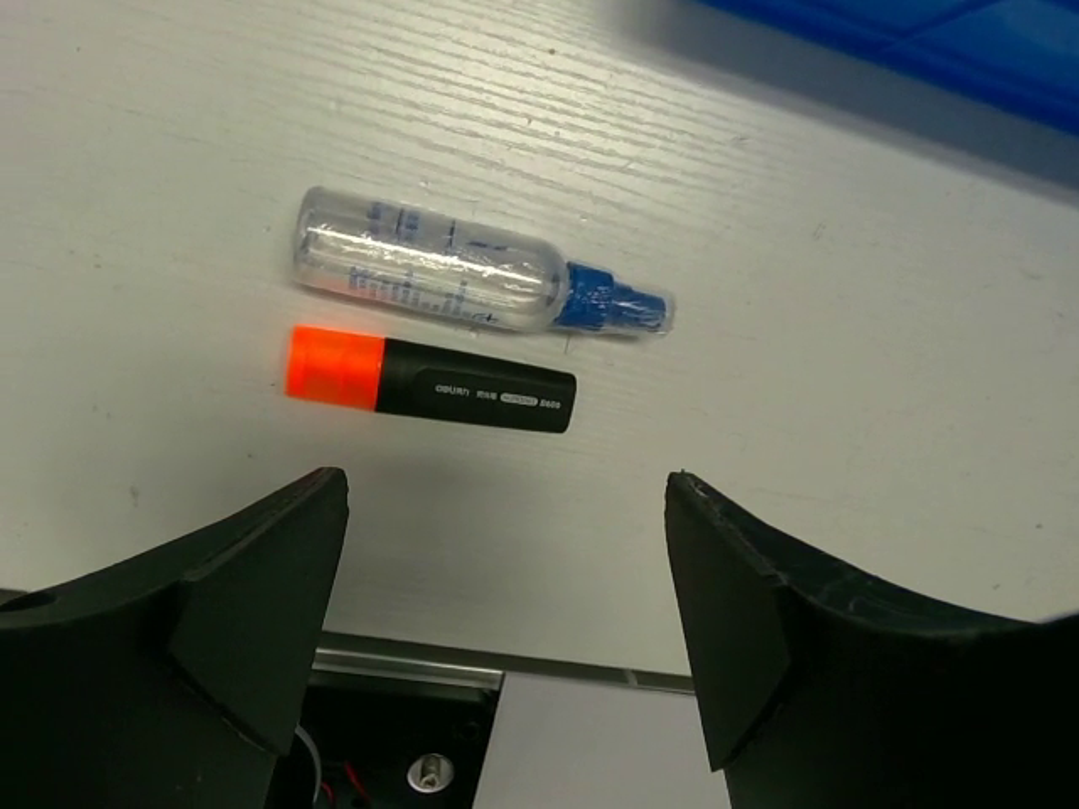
length estimate for the stubby black orange-capped marker (millimetres):
104
the stubby black orange-capped marker depth from viewpoint (millimetres):
233
the stubby black orange-capped marker width across (millimetres):
26
